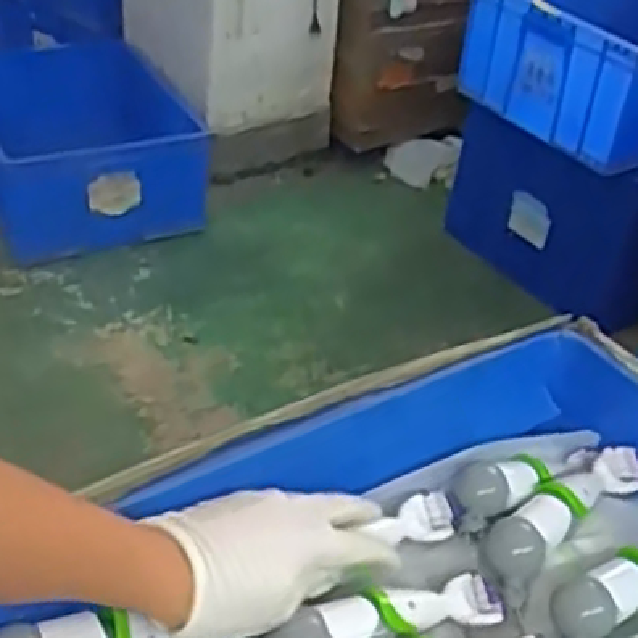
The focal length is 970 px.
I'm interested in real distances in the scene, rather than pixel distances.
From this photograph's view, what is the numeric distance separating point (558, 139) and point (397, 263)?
0.410 meters

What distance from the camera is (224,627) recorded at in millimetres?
494

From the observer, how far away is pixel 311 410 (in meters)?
0.585

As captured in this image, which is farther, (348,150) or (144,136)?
(348,150)

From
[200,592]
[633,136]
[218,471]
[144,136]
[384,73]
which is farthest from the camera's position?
[384,73]

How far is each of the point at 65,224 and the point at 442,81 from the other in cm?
97.9

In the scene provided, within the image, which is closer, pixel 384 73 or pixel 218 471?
pixel 218 471

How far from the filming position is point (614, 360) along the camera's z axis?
2.181 feet

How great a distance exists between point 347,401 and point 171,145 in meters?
1.396

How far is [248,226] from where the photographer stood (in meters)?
2.033

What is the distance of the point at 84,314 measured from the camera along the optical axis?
70.96 inches

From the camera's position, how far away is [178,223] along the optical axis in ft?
6.519

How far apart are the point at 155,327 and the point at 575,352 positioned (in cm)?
120.4

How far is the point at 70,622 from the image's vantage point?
50.1cm

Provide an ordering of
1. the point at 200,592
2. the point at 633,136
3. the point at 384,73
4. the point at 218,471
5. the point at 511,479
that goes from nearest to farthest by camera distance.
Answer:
the point at 200,592 < the point at 218,471 < the point at 511,479 < the point at 633,136 < the point at 384,73

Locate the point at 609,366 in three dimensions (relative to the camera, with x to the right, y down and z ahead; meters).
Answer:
(0.202, 0.033, 0.670)

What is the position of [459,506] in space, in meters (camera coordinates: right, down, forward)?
(0.087, 0.116, 0.603)

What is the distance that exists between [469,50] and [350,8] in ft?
1.239

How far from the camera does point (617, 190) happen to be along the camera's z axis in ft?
5.872

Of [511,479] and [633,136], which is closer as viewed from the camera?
[511,479]

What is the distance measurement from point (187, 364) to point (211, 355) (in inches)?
1.80

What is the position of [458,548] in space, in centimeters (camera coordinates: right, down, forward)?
(8.5, 14.0, 59.7)

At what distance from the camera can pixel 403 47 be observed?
7.251 ft
